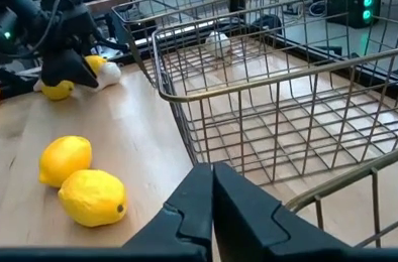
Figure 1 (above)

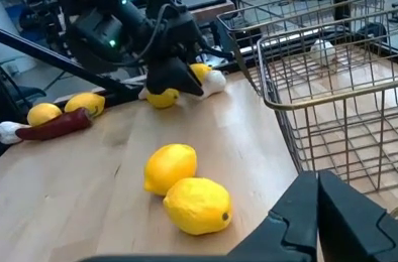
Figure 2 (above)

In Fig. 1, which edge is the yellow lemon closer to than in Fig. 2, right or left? left
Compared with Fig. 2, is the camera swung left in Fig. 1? no
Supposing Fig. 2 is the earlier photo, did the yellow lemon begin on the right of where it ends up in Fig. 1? yes
